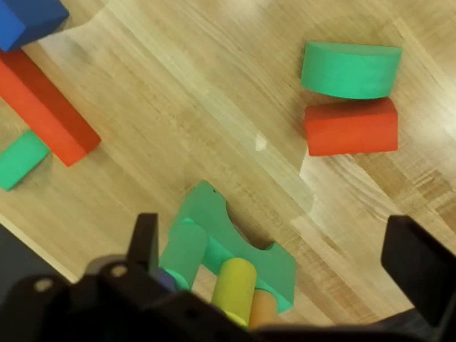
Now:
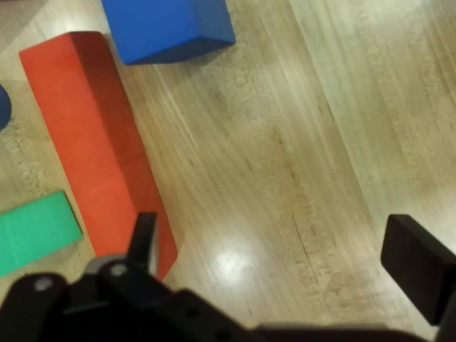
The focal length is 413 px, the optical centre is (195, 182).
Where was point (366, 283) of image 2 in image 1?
[195, 115]
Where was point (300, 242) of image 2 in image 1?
[154, 107]
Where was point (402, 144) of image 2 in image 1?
[171, 33]
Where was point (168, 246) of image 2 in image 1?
[92, 136]
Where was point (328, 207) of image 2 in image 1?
[156, 82]
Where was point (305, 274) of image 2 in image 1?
[166, 123]
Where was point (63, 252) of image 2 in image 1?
[48, 163]
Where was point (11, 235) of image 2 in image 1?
[12, 160]
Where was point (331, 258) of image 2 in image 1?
[172, 109]
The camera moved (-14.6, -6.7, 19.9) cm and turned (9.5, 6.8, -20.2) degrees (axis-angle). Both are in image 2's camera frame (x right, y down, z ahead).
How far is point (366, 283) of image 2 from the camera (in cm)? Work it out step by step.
Match in image 1: (195, 115)
Lens distortion: small
With the camera's turn undone = (195, 115) rotated by (-9.5, -6.8, 20.2) degrees = (158, 178)
Parallax in x = 158 - 366 = -208 px
Pixels from centre = 158 - 195 = -37 px
Depth = (focal length × move right - pixels from centre × move ahead) / parallax = (413 × (-14.6) - (-37) × 19.9) / (-208) = (-6029.8 - (-736.3)) / (-208) = -5293.5 / (-208) = 25.4 cm
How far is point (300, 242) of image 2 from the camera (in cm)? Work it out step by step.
Match in image 1: (154, 107)
Lens distortion: small
With the camera's turn undone = (154, 107) rotated by (-9.5, -6.8, 20.2) degrees = (122, 156)
Parallax in x = 122 - 300 = -178 px
Pixels from centre = 122 - 195 = -73 px
Depth = (focal length × move right - pixels from centre × move ahead) / parallax = (413 × (-14.6) - (-73) × 19.9) / (-178) = (-6029.8 - (-1452.7)) / (-178) = -4577.1 / (-178) = 25.7 cm
